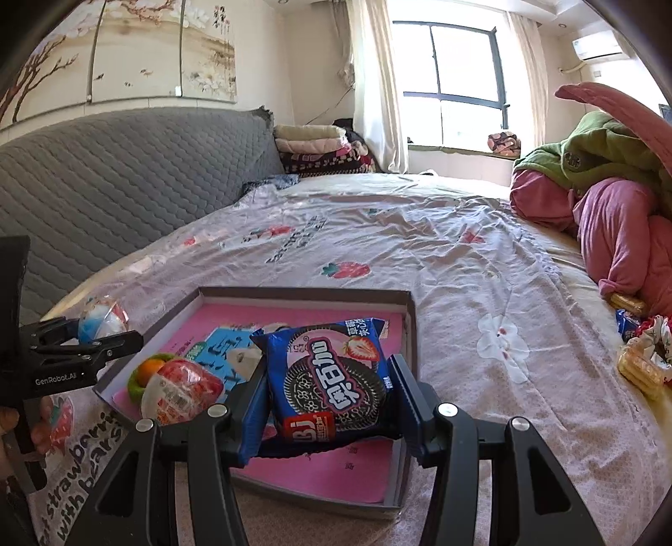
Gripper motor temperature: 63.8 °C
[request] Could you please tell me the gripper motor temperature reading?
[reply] 63.8 °C
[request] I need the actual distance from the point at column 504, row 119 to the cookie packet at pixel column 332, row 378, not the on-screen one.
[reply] 3.768 meters
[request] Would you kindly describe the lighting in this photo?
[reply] Bright daylight, with the window overexposed
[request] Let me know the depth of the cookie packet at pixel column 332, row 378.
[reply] 0.099 meters
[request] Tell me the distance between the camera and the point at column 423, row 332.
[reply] 0.268 meters
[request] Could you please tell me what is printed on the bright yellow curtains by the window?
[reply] The curtains by the window are actually a pale cream or white colour, not bright yellow, and look plain.
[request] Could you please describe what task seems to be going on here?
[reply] A gripper seems to be picking up or placing a packaged snack over a shallow tray on a bed.
